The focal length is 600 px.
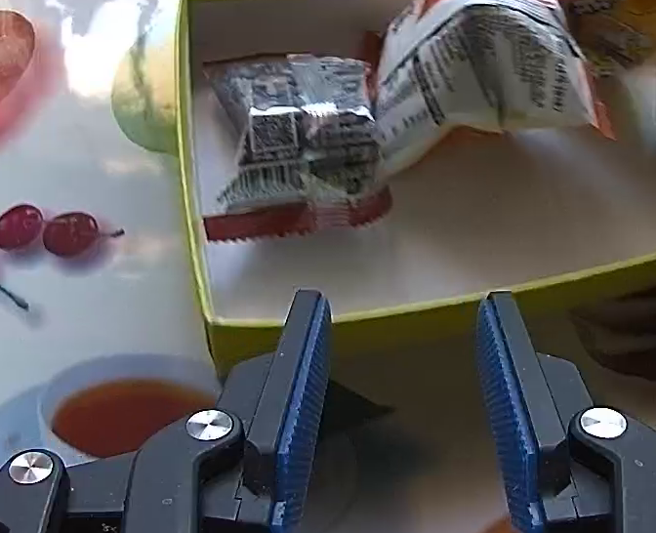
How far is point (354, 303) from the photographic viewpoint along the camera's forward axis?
0.18 m

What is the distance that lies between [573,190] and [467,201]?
0.152 feet

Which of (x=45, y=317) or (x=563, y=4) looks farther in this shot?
(x=563, y=4)

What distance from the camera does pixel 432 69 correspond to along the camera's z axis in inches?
7.18

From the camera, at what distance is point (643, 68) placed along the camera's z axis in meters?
0.27

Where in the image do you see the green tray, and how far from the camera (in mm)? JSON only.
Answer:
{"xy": [208, 128], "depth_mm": 213}

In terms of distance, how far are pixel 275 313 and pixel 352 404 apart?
0.04m

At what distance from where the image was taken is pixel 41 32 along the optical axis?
9.29 inches

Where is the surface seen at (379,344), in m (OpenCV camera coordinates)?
(0.014, 0.022, 0.168)

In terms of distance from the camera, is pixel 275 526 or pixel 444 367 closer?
pixel 275 526

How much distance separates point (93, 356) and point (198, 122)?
0.10 meters

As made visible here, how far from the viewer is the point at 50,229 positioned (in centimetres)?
18.8

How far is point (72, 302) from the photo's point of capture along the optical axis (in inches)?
6.95

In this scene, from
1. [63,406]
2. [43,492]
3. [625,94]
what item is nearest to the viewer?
[43,492]

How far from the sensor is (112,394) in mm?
164

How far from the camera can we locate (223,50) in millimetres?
234

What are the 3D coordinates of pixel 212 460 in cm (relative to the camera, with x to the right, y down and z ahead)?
(-1.7, 2.8, 8.3)

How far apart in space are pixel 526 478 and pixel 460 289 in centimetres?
11.7
